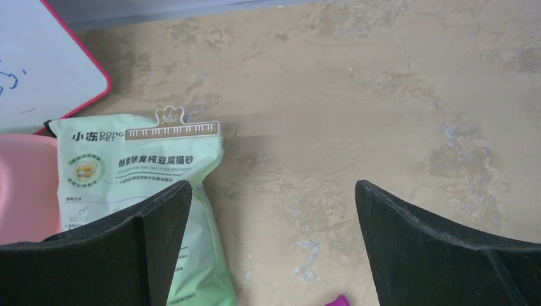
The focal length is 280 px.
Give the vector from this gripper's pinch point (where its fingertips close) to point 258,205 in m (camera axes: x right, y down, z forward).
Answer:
(-0.024, 0.056, 0.264)

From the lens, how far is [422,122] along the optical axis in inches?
15.67

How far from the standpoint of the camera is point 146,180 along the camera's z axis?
1.182ft

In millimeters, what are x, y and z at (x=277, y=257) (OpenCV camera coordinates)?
(2, 141, 388)

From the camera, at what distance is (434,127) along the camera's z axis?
39.2 centimetres

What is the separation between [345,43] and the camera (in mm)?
457

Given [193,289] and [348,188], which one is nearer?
[193,289]

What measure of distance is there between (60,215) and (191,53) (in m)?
0.337

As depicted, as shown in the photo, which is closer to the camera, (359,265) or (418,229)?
(418,229)

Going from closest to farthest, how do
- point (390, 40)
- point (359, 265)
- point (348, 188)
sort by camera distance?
point (359, 265) → point (348, 188) → point (390, 40)

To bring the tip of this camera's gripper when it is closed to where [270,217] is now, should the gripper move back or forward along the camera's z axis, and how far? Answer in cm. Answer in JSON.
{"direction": "forward", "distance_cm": 25.5}

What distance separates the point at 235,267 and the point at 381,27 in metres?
0.442

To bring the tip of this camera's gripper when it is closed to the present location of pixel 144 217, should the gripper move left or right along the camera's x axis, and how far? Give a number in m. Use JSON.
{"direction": "left", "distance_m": 0.044}

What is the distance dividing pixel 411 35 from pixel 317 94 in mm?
176

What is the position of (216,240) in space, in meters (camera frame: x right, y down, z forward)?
(-0.079, 0.110, 0.368)

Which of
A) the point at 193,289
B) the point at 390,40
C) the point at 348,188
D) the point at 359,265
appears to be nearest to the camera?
the point at 193,289

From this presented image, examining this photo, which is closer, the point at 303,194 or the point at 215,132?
the point at 215,132

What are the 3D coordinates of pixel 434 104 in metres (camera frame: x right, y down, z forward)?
(0.232, -0.077, 0.401)

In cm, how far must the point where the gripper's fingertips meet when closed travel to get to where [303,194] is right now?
26.1

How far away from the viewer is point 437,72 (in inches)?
16.25

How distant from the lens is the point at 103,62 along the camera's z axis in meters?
0.556

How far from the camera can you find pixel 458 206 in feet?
1.180

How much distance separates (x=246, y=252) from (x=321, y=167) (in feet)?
0.540

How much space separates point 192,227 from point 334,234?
0.190 meters

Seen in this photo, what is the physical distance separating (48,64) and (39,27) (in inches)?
2.21

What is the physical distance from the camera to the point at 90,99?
1.624 feet

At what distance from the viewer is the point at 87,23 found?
598mm
